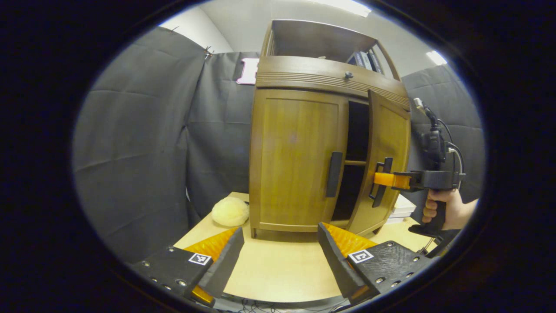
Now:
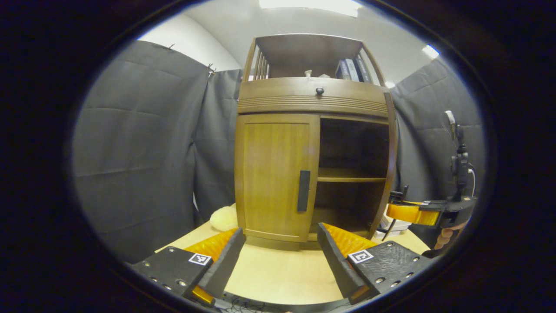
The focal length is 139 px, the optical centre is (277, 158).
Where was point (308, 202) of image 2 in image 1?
moved
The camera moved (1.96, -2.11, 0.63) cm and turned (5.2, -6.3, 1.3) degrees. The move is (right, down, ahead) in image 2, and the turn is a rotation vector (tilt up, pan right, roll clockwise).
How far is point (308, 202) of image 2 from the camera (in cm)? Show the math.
Match in image 1: it moved, so can't triangulate
Depth ~ 30.5 cm
